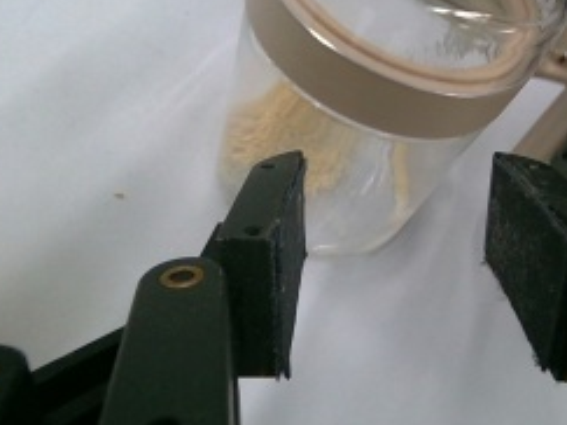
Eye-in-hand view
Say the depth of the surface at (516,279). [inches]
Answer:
4 inches
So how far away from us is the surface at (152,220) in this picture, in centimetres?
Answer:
18 centimetres
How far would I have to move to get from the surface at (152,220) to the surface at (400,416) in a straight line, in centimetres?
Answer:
11 centimetres
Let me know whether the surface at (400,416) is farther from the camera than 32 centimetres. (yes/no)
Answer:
No
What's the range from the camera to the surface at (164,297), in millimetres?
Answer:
71 millimetres
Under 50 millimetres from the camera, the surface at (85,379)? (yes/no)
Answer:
No
